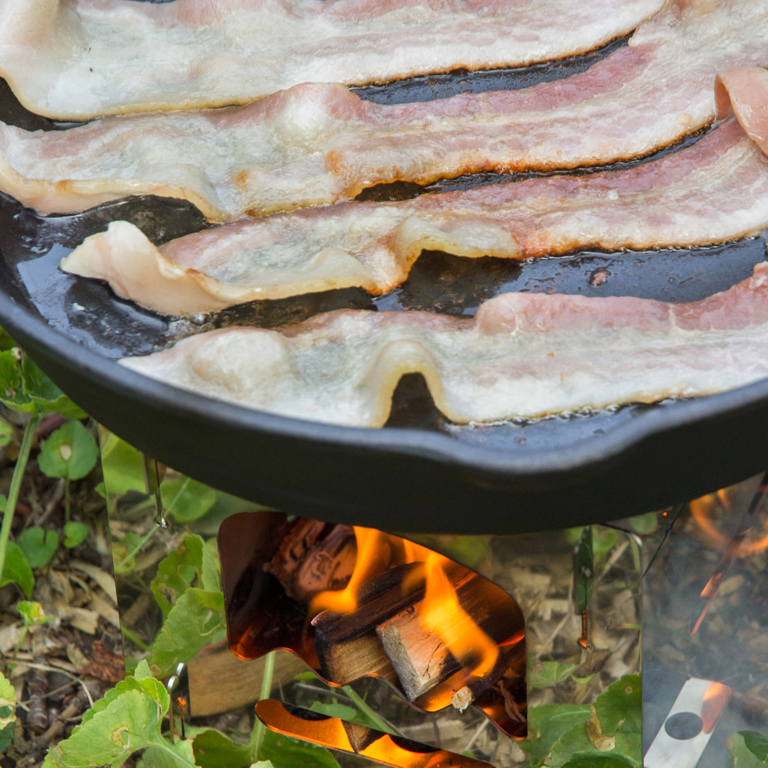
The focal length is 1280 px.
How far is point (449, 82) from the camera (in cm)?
51.1
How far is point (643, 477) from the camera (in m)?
0.337
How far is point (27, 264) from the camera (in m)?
0.413
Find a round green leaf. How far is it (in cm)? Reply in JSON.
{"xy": [68, 452], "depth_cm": 56.3}
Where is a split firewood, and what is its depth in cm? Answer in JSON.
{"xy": [430, 649], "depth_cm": 42.0}
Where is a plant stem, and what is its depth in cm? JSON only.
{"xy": [262, 695], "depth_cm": 44.9}
